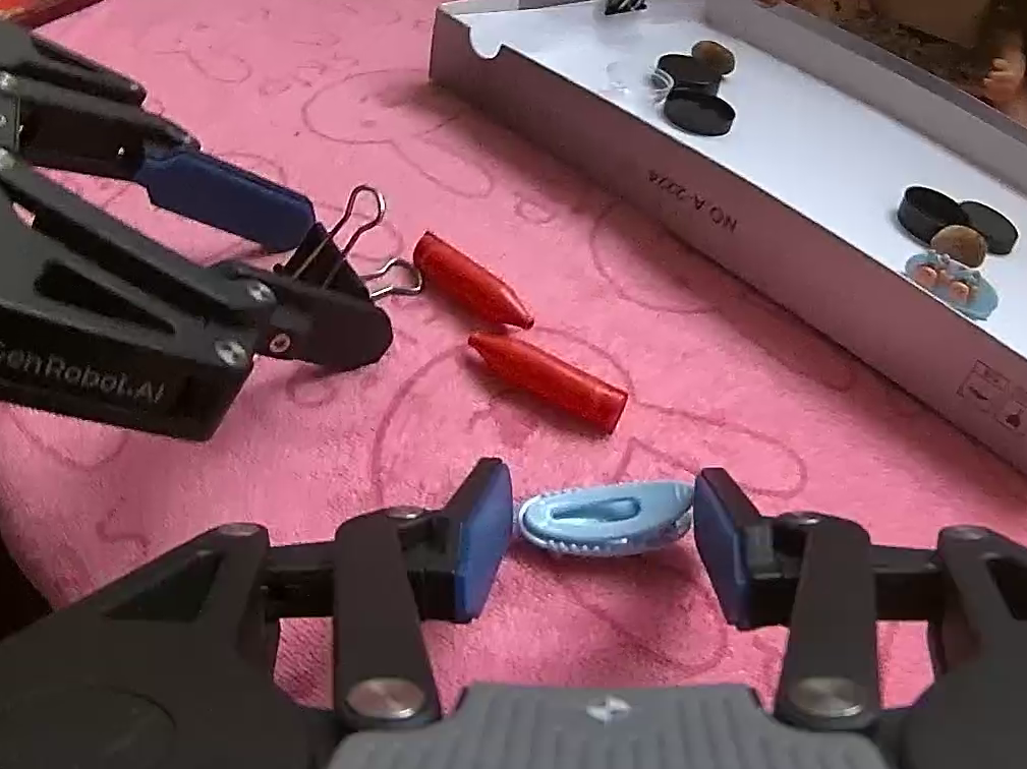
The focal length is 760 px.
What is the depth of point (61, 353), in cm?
9.6
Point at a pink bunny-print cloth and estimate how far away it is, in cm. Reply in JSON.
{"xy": [271, 14], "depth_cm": 36.9}
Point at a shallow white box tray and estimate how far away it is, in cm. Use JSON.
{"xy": [836, 143], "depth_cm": 36.4}
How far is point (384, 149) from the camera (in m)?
0.280
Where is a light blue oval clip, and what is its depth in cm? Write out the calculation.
Pixel: (638, 515)
Edge pixels: (603, 486), (611, 555)
Apparent span = sqrt((611 - 603)^2 + (555 - 486)^2) = 69 px
Real span: about 1.5 cm
Distance from the camera = focal length * real span / apparent span = 760 * 1.5 / 69 = 16.5 cm
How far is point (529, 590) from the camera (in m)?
0.157
